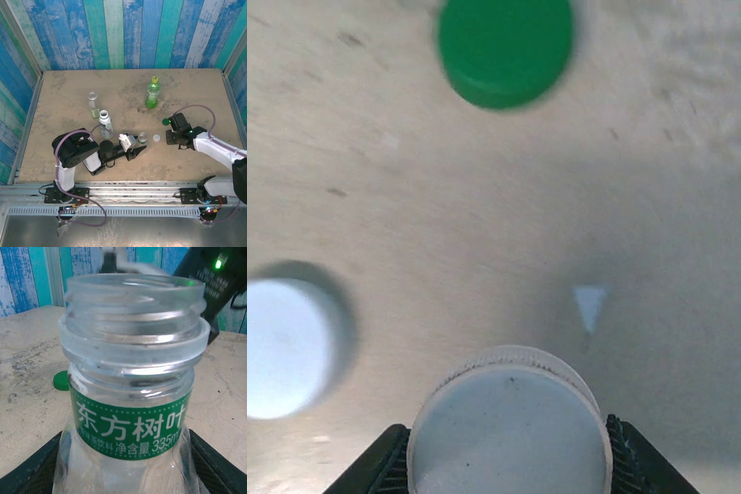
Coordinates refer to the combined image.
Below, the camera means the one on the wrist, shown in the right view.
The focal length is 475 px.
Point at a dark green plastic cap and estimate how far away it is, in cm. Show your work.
Position in the image: (506, 48)
Edges: (437, 54), (571, 54)
Size in pixels = 571 − 437 = 134 px
True size ≈ 3.7 cm
Distance from the camera = focal length × true size ÷ size in pixels = 475 × 3.7 ÷ 134 = 13.1 cm
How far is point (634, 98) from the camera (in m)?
0.138
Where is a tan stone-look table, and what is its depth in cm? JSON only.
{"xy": [720, 182], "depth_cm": 13.6}
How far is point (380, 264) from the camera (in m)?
0.140
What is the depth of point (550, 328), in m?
0.137
